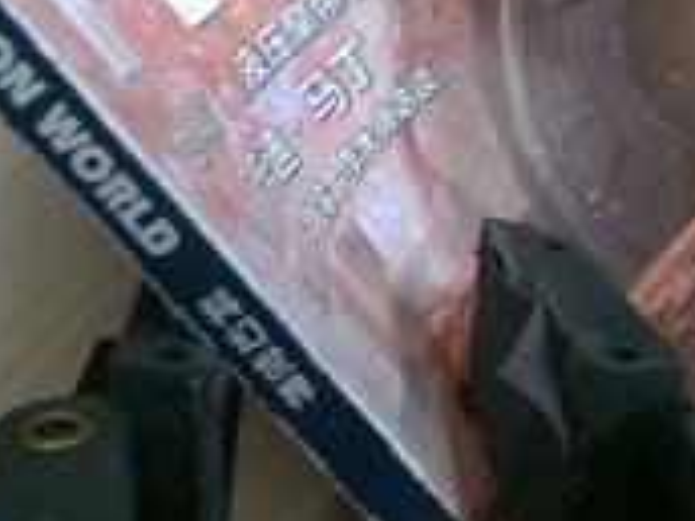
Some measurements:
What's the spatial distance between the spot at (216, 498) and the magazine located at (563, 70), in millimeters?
approx 102 mm
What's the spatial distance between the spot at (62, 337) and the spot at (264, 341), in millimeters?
approx 102 mm
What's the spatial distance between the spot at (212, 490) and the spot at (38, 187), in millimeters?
approx 121 mm
